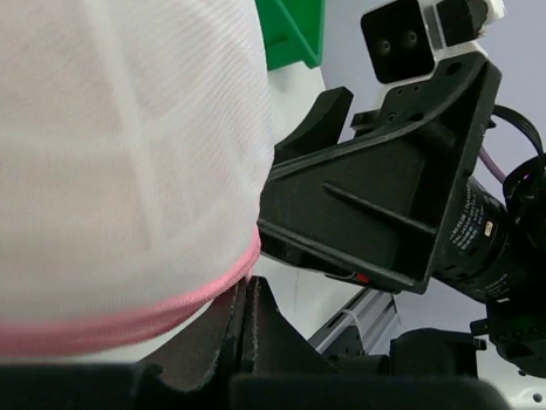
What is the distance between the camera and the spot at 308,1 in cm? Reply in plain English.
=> I'd estimate 57.3 cm.
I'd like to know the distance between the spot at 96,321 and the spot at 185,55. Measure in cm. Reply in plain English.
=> My estimate is 6.9 cm.
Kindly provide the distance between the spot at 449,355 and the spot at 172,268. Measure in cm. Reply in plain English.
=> Looks like 35.4 cm.
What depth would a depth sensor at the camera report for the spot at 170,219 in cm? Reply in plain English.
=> I'd say 11.9 cm.
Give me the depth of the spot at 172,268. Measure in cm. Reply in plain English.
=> 12.4 cm.
